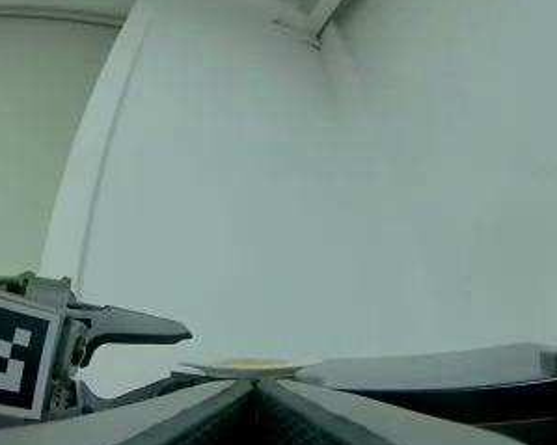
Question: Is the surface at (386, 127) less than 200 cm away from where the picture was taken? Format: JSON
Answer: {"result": true}

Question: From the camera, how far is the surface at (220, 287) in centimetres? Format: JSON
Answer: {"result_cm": 74.1}

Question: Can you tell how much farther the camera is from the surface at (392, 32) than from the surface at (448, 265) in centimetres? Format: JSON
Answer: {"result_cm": 29.8}

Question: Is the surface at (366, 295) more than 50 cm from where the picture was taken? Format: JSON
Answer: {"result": true}

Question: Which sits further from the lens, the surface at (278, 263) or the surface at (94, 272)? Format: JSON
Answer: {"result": "surface at (278, 263)"}

